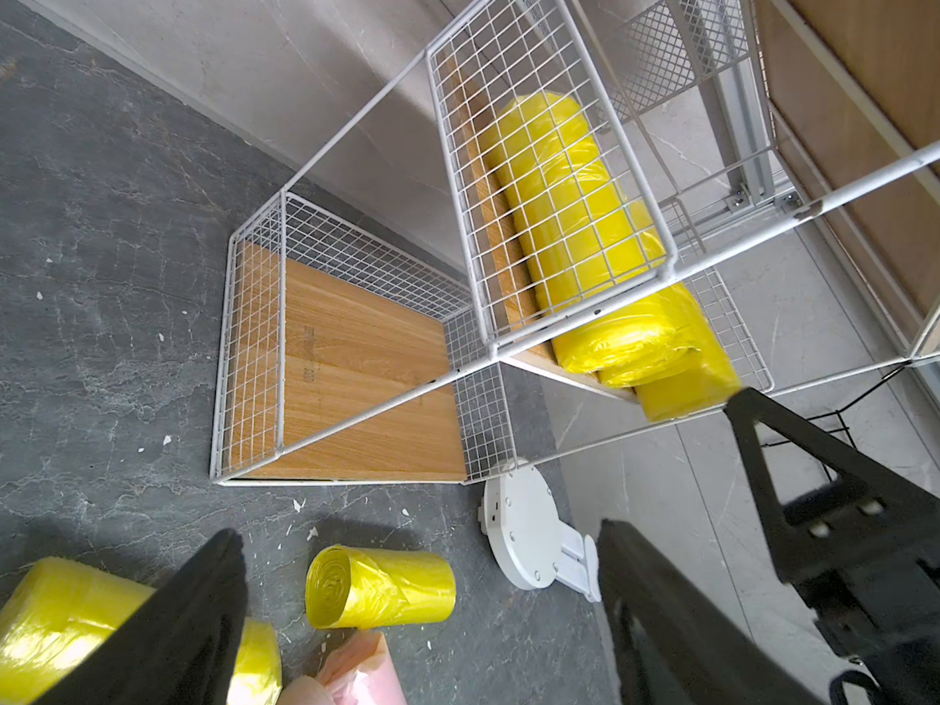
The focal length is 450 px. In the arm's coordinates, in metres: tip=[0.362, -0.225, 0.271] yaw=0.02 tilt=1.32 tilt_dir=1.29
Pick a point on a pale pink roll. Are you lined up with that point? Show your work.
Pale pink roll: at (357, 676)
Spot straight below the gripper: (75, 640)
Gap right in the image ≈ 0.178 m
Gap up in the image ≈ -0.006 m
Image right, in the arm's axes = (cos(yaw), sin(yaw)) = (cos(0.02), sin(0.02)) = (1.000, 0.020)
Image up, in the arm's axes = (-sin(yaw), cos(yaw)) = (-0.020, 1.000)
Move = gap right × image right + gap up × image up = 0.178 × (1.000, 0.020) + (-0.006) × (-0.020, 1.000) = (0.178, -0.002) m
Target = tip + move = (0.362, -0.225) + (0.178, -0.002) = (0.540, -0.227) m
Length of the move = √(0.178² + (-0.002)²) = 0.178 m
Lined up (within 0.02 m)? 0.178 ≥ 0.02, so no
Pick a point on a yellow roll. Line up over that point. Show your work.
Yellow roll: at (366, 588)
Spot straight below the gripper: (75, 640)
Gap right in the image ≈ 0.168 m
Gap up in the image ≈ 0.041 m
Image right, in the arm's axes = (cos(yaw), sin(yaw)) = (cos(0.02), sin(0.02)) = (1.000, 0.020)
Image up, in the arm's axes = (-sin(yaw), cos(yaw)) = (-0.020, 1.000)
Move = gap right × image right + gap up × image up = 0.168 × (1.000, 0.020) + 0.041 × (-0.020, 1.000) = (0.167, 0.044) m
Target = tip + move = (0.362, -0.225) + (0.167, 0.044) = (0.529, -0.181) m
Length of the move = √(0.167² + 0.044²) = 0.173 m
Lined up before moving (within 0.02 m)? 0.173 ≥ 0.02, so no
